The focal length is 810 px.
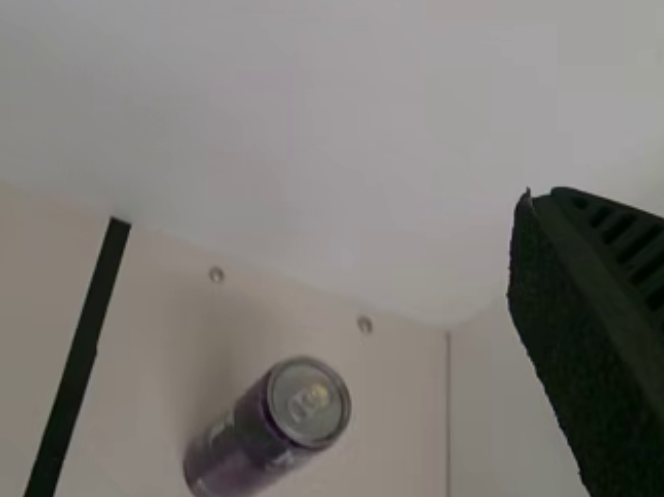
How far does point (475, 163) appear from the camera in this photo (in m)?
0.568

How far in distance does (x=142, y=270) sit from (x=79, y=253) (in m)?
0.052

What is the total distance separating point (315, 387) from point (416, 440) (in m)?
0.227

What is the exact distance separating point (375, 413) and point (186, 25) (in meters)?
0.362

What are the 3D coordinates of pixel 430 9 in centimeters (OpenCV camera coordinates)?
(5.7, -13.9, 46.1)

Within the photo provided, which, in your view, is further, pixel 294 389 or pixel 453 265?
pixel 453 265

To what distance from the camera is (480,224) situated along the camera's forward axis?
623 mm

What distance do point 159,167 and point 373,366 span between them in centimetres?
25.4

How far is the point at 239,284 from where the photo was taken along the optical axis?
68.6 centimetres

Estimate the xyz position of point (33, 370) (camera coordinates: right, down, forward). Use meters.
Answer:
(-0.211, 0.086, 0.572)

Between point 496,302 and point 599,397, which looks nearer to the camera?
point 599,397

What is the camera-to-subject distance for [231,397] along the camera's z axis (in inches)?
24.97

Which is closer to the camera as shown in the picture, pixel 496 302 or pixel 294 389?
pixel 294 389

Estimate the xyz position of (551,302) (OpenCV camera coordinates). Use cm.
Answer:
(2.7, 0.7, 10.4)

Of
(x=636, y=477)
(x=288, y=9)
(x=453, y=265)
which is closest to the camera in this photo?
(x=636, y=477)

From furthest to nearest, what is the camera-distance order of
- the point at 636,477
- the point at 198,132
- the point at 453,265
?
the point at 453,265 > the point at 198,132 > the point at 636,477

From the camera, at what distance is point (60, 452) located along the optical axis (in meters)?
0.555

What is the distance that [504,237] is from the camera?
636 millimetres

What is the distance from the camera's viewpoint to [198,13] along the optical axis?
476mm

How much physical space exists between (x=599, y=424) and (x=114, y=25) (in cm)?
46.0

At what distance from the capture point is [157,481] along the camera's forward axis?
0.577 metres

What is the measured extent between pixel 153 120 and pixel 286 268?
0.197m

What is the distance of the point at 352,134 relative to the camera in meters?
0.554
